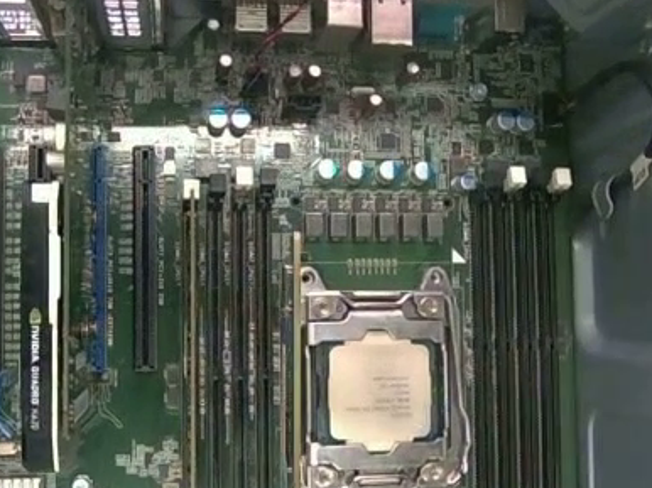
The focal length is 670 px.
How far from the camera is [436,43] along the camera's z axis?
0.30 m

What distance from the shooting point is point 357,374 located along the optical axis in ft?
0.91

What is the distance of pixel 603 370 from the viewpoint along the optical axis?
291 millimetres

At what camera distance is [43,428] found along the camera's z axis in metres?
0.19

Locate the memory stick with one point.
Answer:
(298, 367)

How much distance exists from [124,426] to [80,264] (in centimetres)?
8.1

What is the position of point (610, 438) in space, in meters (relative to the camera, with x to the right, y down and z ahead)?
(0.116, 0.080, 0.285)

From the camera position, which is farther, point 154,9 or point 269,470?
point 269,470

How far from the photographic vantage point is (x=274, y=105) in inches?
11.26

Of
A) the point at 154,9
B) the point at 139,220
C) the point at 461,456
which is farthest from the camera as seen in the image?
the point at 461,456

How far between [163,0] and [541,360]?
21.6cm

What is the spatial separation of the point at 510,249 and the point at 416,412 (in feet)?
0.27

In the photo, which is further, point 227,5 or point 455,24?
point 455,24

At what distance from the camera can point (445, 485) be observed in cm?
28.4

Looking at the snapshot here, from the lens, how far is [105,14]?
9.54 inches

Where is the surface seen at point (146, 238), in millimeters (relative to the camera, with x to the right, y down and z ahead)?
(-73, -2, 266)

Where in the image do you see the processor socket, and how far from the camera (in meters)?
[374,387], 0.277 meters

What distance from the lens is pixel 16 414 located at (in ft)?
0.82

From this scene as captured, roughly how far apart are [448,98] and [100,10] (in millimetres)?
152
